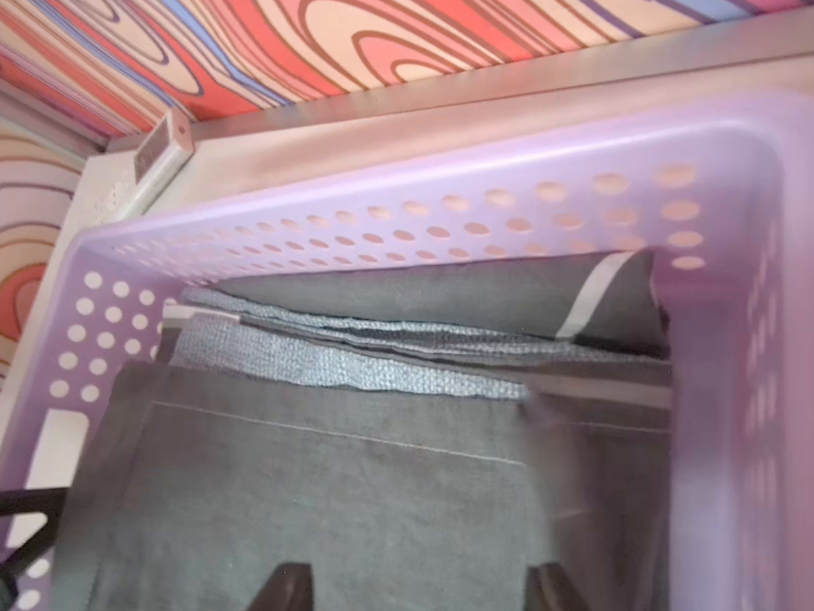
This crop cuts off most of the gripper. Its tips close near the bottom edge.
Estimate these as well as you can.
- Tell me how far into the scene the pillowcase located at <325, 523> sits, measured from the camera.
- 0.194 m
- Relative to my gripper, is the pillowcase located at <325, 523> on the left or the right?
- left
